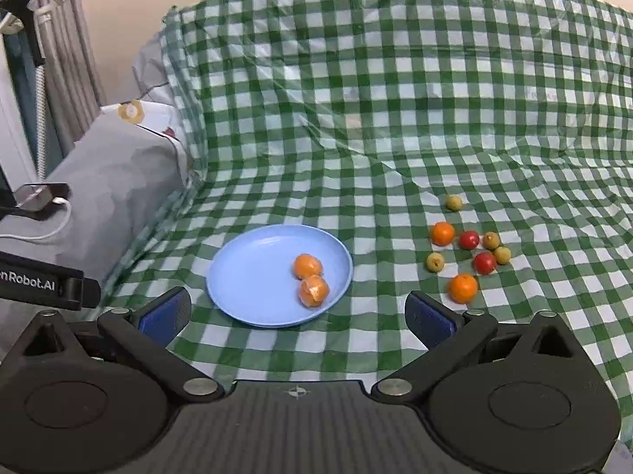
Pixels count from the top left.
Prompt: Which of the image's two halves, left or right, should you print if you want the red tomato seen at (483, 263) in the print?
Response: Right

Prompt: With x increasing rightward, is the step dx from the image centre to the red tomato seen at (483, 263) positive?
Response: Yes

